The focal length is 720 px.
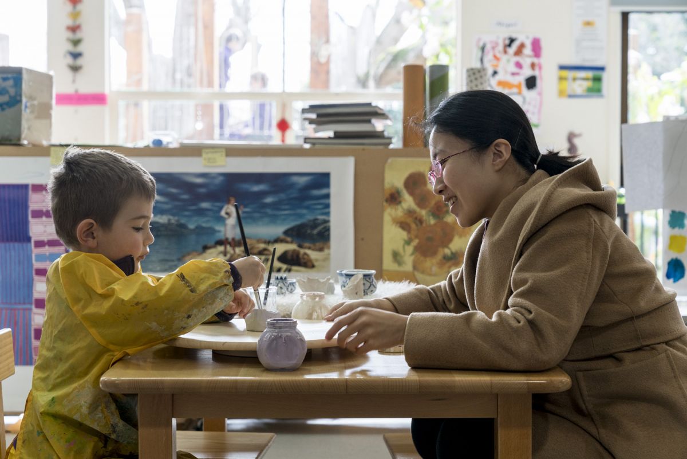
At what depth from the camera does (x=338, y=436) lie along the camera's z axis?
2760mm

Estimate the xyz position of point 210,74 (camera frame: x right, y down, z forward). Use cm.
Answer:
(-75, -88, 406)

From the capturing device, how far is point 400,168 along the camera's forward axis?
108 inches

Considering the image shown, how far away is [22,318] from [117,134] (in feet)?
4.87

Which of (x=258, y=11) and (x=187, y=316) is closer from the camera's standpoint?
(x=187, y=316)

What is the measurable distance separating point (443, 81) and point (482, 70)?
0.52ft

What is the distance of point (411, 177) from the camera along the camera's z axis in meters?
2.73

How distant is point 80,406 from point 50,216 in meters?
1.81

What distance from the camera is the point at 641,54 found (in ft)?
13.3

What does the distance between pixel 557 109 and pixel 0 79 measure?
276 cm

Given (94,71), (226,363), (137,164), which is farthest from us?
(94,71)

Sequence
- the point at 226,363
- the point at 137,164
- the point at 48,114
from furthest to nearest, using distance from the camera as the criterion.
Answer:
the point at 48,114 > the point at 137,164 > the point at 226,363

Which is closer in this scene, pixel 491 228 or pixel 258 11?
pixel 491 228

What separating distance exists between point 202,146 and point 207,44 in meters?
1.48

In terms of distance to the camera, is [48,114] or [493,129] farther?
[48,114]

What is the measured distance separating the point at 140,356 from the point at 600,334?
2.41 ft

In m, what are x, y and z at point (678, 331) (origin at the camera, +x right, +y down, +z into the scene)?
(0.54, 0.16, 1.16)

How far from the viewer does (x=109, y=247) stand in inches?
51.6

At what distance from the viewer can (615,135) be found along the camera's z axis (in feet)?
12.9

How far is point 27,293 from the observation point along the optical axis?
9.27 ft

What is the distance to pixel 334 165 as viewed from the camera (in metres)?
2.77

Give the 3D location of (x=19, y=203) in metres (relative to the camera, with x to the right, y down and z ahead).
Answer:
(-1.27, -0.10, 2.81)

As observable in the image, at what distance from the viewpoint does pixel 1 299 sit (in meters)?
2.82
